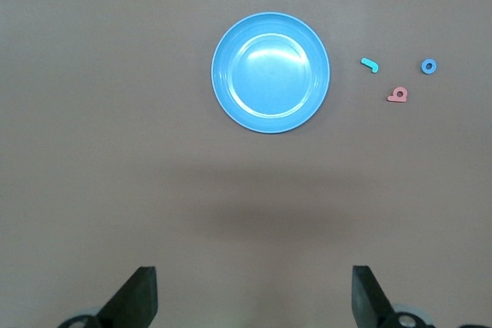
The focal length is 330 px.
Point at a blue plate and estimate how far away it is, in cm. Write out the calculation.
Location: (270, 62)
Edges: (270, 12), (270, 133)
Size in the image = 133 - 12 = 121 px
True size ≈ 19.9 cm
Distance = focal length · true size / size in the image = 330 · 19.9 / 121 = 54.3 cm
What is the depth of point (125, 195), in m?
0.617
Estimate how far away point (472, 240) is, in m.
0.623
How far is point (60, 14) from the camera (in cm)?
56.2
